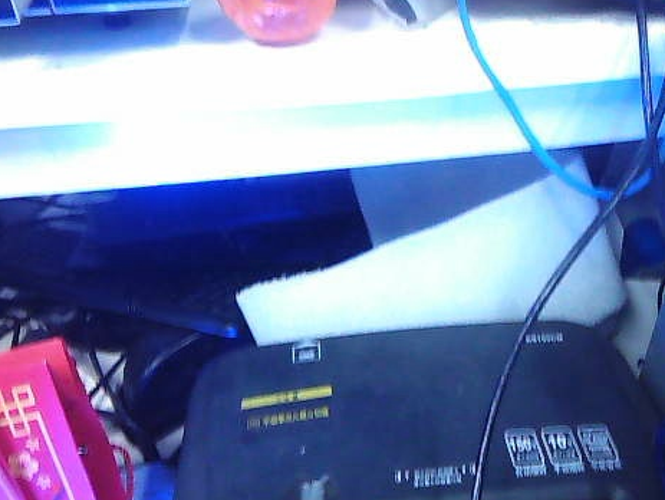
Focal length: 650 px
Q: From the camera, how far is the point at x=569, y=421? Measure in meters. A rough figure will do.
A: 0.45 meters
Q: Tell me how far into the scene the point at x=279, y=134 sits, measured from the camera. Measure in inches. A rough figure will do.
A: 17 inches
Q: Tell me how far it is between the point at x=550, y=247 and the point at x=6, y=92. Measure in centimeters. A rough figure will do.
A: 40 centimeters
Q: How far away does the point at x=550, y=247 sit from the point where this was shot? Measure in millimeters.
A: 528 millimeters
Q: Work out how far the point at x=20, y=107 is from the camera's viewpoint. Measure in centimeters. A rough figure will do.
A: 40 centimeters
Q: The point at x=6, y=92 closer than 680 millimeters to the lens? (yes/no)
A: Yes
